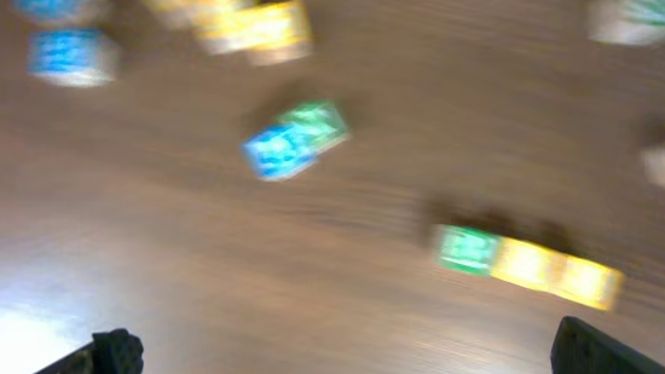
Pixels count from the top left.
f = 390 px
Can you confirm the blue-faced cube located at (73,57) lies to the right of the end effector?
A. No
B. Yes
A
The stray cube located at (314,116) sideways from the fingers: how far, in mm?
left 15 mm
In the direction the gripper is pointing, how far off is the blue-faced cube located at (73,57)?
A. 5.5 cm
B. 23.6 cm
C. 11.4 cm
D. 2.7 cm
B
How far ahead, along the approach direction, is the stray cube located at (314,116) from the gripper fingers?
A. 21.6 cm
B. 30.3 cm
A
